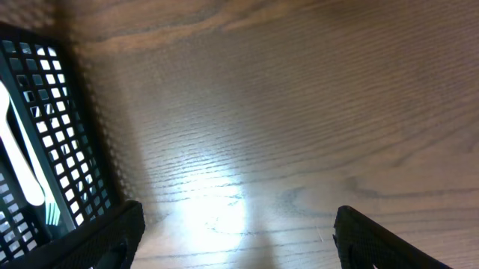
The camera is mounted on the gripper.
Question: Need the left-right offset of the black basket located at 39,78 wrt the fingertips. Use millimetres.
Answer: 161 to the left

Question: How far is the white utensil handle located at 28,184 laterally from where the fingertips are? Use millimetres.
Answer: 232 to the left

Question: I want to know the distance between the gripper fingertips and the fork located at 50,208. Use millimetres. Just the number.
Answer: 286

Question: How far forward must the end effector still travel before its fingertips draw level with the black basket located at 39,78? Use millimetres. Just the number.
Answer: 122

Question: Distance of the white utensil handle located at 28,184 from the lens? Use millimetres. Just the number.
Answer: 267

